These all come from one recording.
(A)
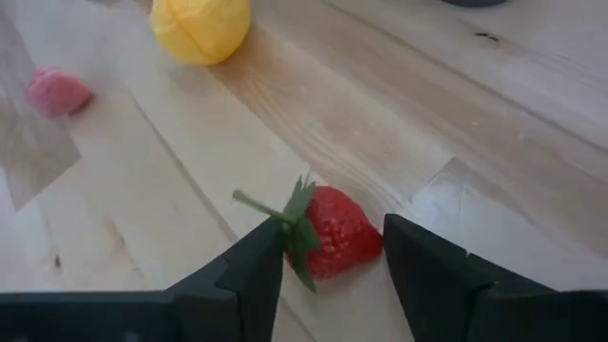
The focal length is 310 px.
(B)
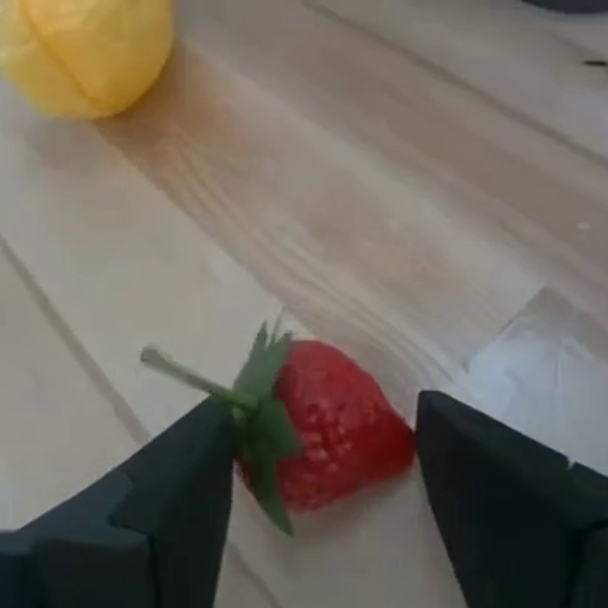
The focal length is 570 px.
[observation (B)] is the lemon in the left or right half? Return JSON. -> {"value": "left"}
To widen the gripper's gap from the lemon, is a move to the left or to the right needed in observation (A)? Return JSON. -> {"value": "right"}
